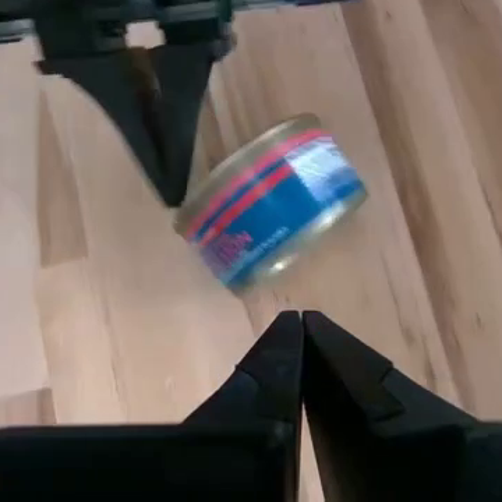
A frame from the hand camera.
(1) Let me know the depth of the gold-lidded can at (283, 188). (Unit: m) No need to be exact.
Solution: Roughly 0.17 m.
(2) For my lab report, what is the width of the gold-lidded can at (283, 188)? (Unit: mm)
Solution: I'd say 46 mm.
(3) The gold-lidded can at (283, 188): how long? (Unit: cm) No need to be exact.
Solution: 7 cm end to end.
